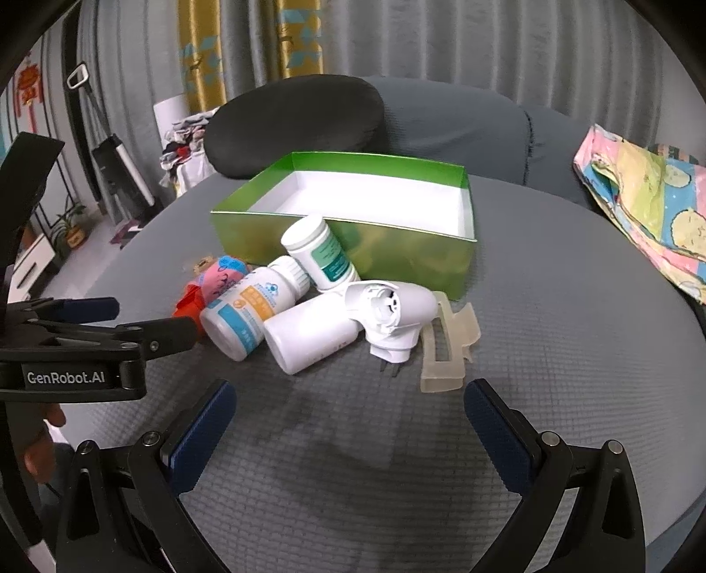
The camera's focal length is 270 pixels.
<question>Give an estimate of the distance between the point at 305,334 and the point at 357,309. Use inches.</question>
<answer>Straight line: 1.6 inches.</answer>
<question>How much distance separates the camera from the point at 482,272 (inches)?</question>
<answer>It's roughly 10.7 inches from the lens.</answer>
<question>How far does the camera sit from the point at 305,334 (inches)?</question>
<answer>Roughly 7.1 inches.</answer>
<question>Determine the distance from the point at 305,201 to the point at 205,434. Use inches.</question>
<answer>They're about 14.7 inches apart.</answer>
<question>Say which is nearer to the lens: the point at 437,255 or the point at 305,201.</question>
<answer>The nearer one is the point at 437,255.</answer>
<question>Which object lies further away from the lens, the point at 205,434 or the point at 357,309?</question>
<answer>The point at 357,309 is farther.</answer>
